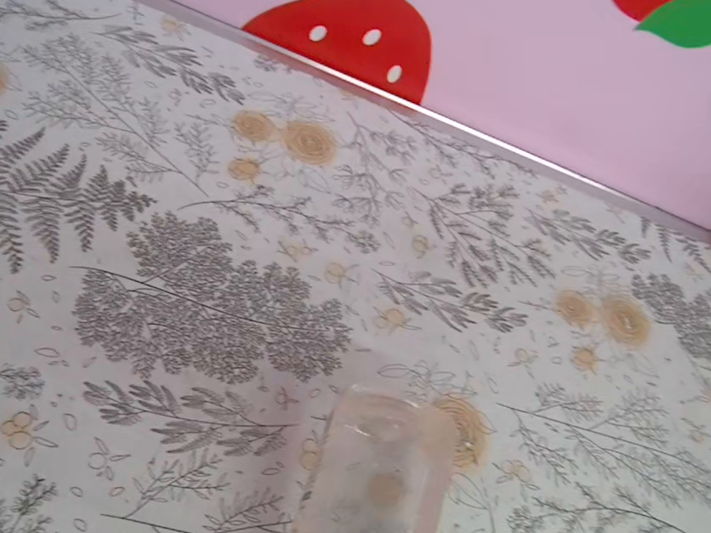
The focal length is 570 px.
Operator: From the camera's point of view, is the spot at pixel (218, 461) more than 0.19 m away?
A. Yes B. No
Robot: A
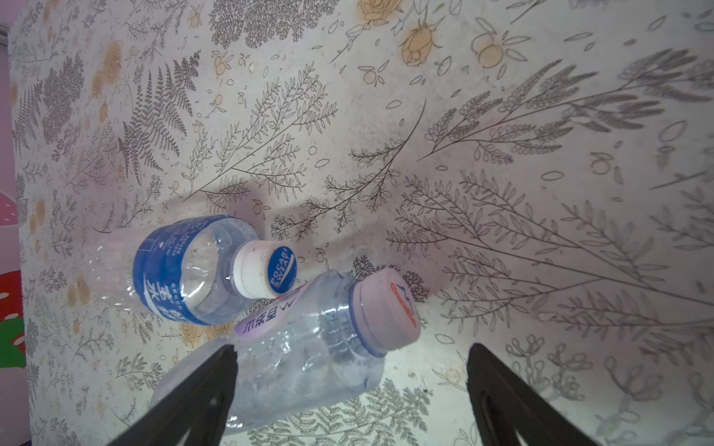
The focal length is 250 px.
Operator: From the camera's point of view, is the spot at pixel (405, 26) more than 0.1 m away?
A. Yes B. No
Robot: A
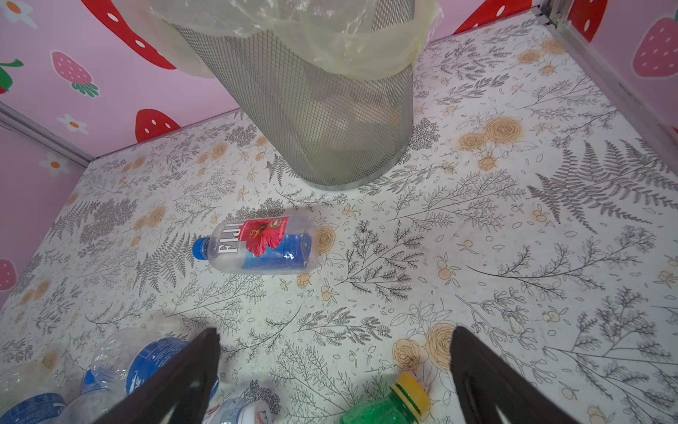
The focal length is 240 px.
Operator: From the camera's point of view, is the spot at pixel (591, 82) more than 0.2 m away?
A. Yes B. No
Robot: A
